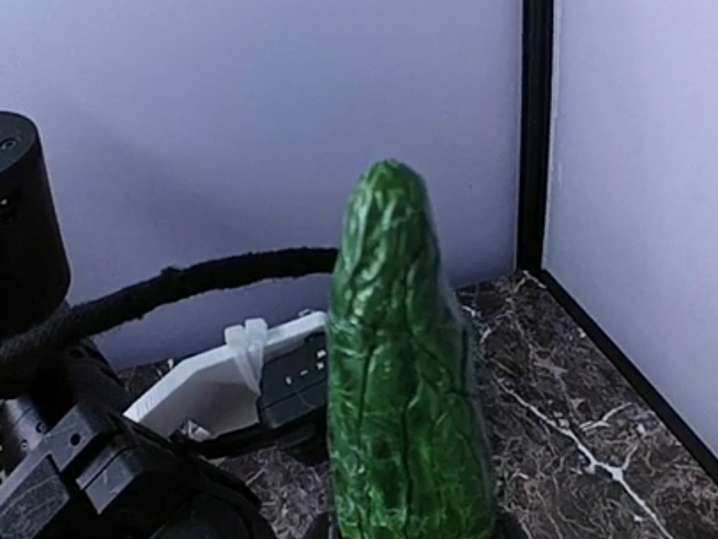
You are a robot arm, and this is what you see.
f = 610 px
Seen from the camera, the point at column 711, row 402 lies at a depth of 0.546 meters.
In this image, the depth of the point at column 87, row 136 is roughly 0.645 meters.
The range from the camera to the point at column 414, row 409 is 0.075 meters.
